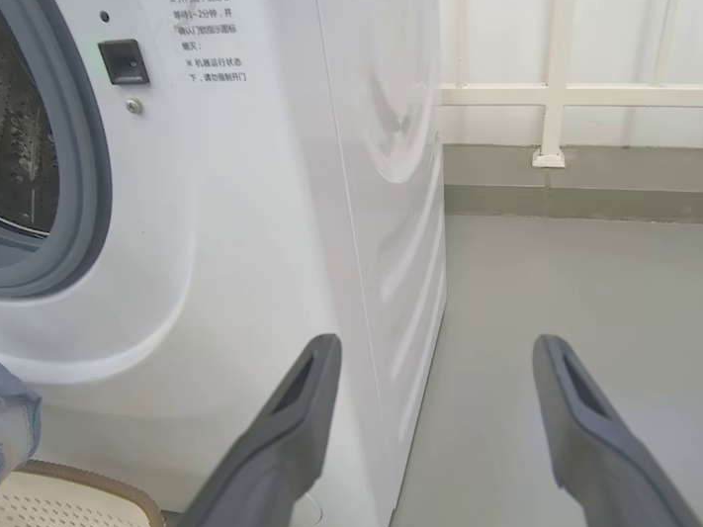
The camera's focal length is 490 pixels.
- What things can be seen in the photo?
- Washing machine, basket, bluish cloth, railing, floor, gripper fingers
- Which is closer: the spot at column 73, row 63, the spot at column 669, row 146?
- the spot at column 73, row 63
- Could you work out the distance between the spot at column 551, row 117 and the washing machine at column 265, row 211?
- around 82 cm
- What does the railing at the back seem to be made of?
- Painted metal
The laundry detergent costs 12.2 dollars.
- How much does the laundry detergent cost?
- The laundry detergent costs 12.2 dollars.
- Estimate the distance from the camera to the spot at column 587, row 93.
- around 86 cm
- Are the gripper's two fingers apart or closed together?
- Apart
- In this picture, how far from the camera is the spot at column 259, row 335?
- around 32 cm
